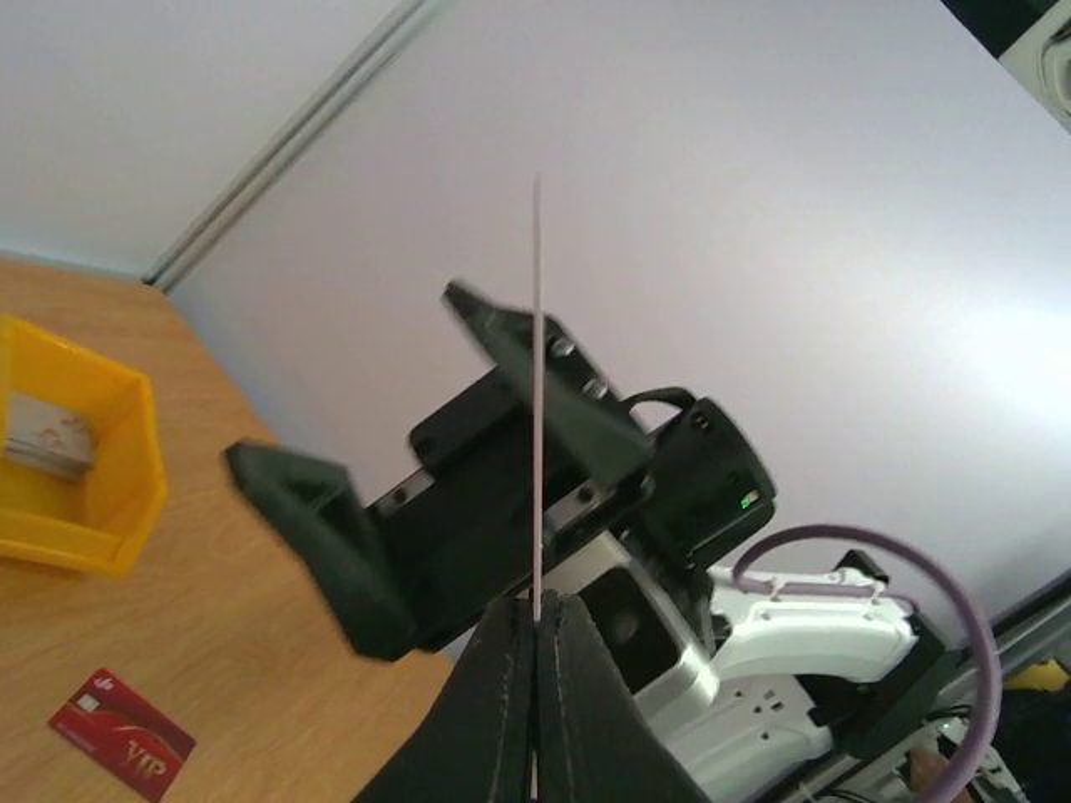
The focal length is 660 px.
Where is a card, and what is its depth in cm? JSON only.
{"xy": [106, 718], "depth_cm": 42.3}
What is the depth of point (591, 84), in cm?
78.3
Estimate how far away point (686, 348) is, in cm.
76.9
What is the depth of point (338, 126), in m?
0.84
